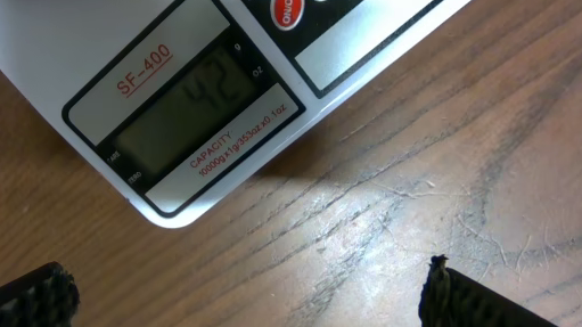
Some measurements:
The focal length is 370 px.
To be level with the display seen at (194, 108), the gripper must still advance 5.3cm.
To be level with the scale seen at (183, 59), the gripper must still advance 5.6cm.
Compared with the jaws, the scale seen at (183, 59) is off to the left.
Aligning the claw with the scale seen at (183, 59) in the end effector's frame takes 2.2cm to the left and 4.7cm up.
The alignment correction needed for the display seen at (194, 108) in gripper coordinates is 1.9cm to the left and 3.1cm up.
